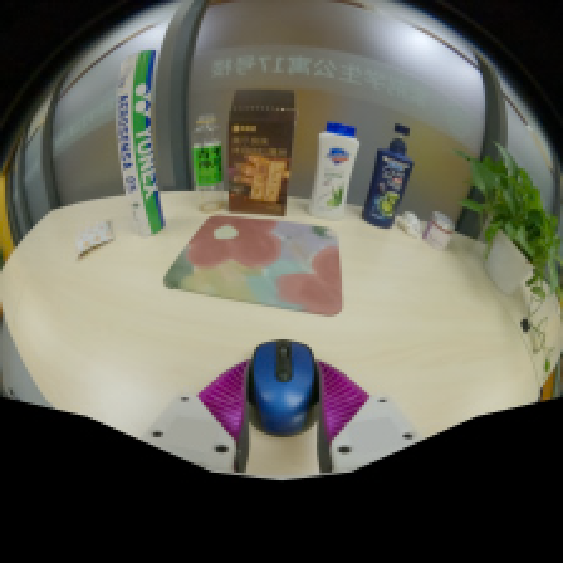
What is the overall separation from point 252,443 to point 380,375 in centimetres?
15.5

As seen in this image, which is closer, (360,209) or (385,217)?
(385,217)

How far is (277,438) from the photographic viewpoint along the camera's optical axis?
16.4 centimetres

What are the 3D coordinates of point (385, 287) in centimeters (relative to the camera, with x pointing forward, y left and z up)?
(31.3, -16.0, -1.1)

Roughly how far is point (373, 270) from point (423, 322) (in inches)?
4.77

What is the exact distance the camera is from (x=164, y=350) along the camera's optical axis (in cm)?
21.6

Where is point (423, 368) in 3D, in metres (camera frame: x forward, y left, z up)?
(0.218, -0.178, -0.110)

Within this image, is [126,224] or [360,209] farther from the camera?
[360,209]

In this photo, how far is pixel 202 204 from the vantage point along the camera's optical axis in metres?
0.423

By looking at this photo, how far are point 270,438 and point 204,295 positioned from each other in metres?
0.193

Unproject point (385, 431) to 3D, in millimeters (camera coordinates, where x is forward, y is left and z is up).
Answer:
(68, -44, -64)

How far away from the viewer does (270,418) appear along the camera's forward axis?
0.114 m

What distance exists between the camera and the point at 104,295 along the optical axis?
0.258 meters

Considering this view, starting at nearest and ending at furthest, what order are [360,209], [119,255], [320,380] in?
[320,380] → [119,255] → [360,209]

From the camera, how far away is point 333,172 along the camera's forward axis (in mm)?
369

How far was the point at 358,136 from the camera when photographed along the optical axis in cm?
46.6

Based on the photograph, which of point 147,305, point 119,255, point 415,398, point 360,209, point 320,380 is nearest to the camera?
point 320,380

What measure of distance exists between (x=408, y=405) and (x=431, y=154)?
64.2cm

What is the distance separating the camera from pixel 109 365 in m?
0.185

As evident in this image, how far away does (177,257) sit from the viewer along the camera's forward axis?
0.324 m

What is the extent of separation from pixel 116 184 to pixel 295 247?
2.473 ft

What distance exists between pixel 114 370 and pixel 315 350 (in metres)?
0.242

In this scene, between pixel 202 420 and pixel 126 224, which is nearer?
pixel 202 420
